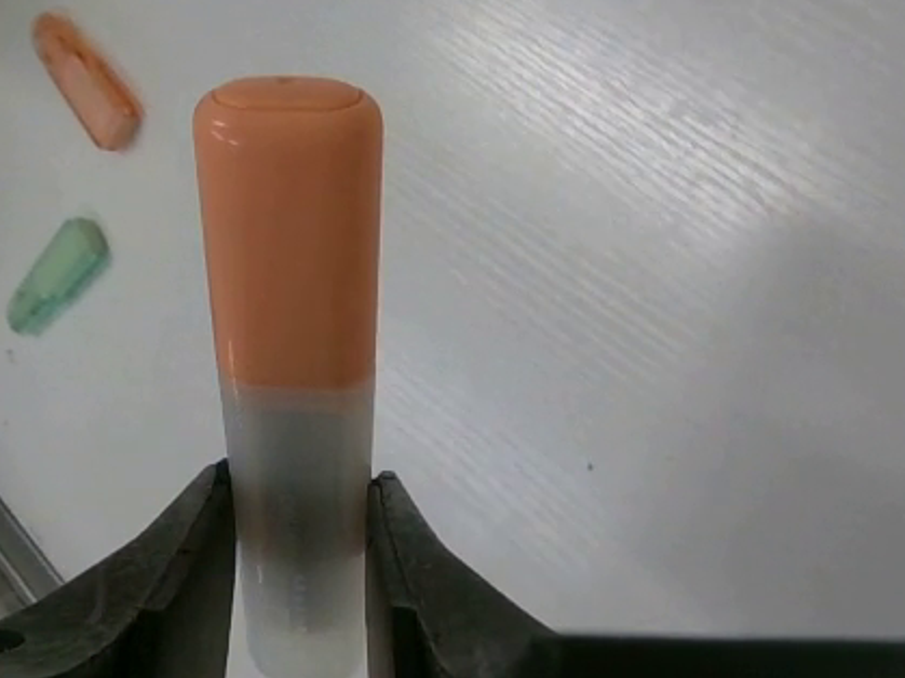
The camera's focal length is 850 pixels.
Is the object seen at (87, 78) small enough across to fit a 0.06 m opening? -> Yes.
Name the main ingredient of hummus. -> Chickpeas
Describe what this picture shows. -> A dark gripper holds an orange and translucent white plastic object above a pale surface, with a smaller orange object and a green one lying to the left.
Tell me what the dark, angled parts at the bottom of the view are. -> They are the jaws of a gripper.
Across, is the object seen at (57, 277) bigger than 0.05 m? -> No.
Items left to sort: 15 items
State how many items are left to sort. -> There are 15 items left to sort.
